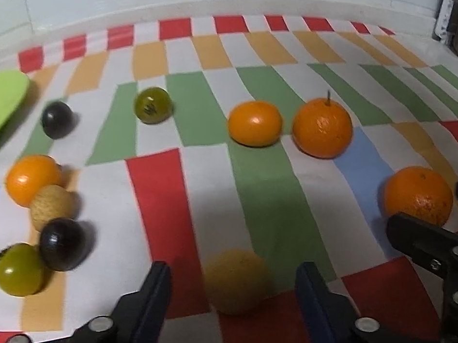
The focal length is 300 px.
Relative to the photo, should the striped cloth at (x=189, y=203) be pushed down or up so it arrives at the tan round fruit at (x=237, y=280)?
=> down
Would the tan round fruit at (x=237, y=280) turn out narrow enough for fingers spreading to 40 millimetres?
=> Yep
